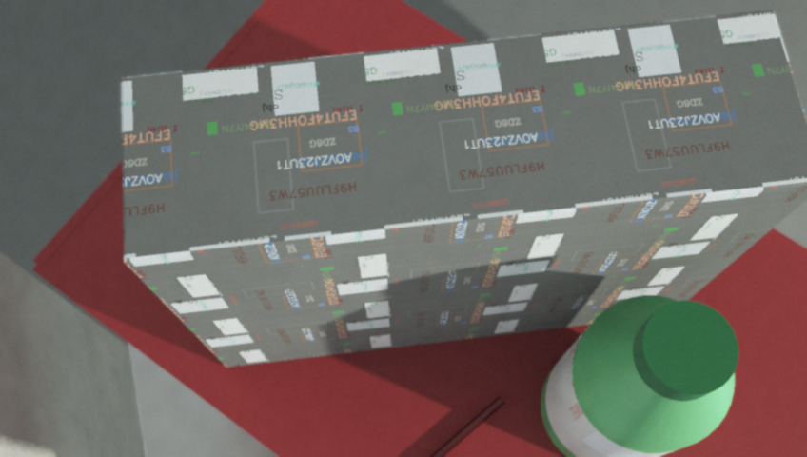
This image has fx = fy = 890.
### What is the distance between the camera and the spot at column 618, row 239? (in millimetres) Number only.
293

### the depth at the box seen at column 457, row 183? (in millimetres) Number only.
263

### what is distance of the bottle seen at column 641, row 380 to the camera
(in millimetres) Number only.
291

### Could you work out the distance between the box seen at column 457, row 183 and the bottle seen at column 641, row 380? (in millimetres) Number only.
93

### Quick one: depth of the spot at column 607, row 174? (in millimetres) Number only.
264

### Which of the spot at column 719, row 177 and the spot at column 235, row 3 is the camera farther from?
spot at column 235, row 3

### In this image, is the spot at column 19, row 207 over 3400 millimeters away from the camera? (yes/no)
no

